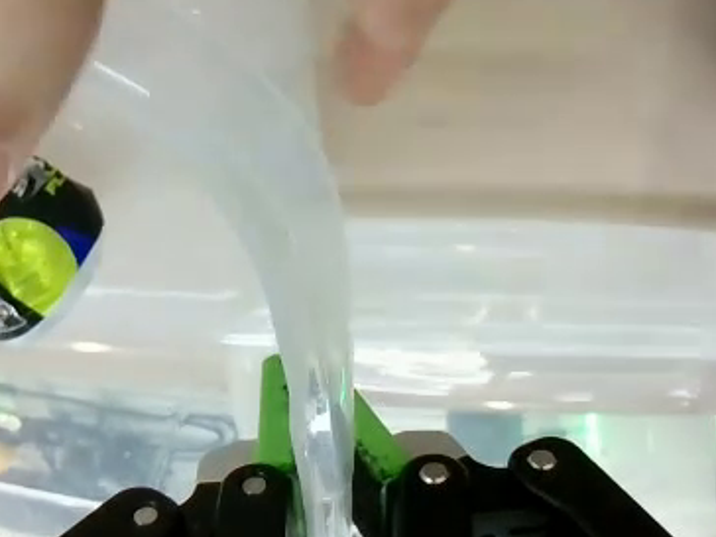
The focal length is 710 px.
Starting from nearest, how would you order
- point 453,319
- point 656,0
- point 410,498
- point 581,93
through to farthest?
point 410,498 → point 656,0 → point 581,93 → point 453,319

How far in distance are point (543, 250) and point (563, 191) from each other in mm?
39

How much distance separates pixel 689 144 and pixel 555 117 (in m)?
0.073

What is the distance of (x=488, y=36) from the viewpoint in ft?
0.975

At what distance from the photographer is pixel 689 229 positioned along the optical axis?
36.7 cm

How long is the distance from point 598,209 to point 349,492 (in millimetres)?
281

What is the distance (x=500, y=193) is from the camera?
1.184ft

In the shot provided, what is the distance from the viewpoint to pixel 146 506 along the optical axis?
0.348 feet

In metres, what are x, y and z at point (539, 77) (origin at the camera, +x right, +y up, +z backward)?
(0.084, 0.085, -0.310)

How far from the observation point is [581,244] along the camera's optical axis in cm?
37.9

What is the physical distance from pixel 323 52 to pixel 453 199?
0.105 m

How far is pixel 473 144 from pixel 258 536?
0.270m

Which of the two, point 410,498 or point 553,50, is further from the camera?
point 553,50

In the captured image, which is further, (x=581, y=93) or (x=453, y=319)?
(x=453, y=319)

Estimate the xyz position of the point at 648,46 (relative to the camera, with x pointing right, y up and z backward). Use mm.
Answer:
(131, 97, -292)

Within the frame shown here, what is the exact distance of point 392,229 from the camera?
0.382m

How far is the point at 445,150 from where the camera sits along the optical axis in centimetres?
34.5

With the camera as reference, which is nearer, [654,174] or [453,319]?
[654,174]

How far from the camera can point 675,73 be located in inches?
11.82

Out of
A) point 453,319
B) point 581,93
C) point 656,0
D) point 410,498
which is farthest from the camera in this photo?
point 453,319

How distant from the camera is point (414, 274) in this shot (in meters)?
0.390

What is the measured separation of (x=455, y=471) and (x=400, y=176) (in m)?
0.259

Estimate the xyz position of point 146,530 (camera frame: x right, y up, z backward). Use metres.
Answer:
(-0.032, -0.040, -0.101)
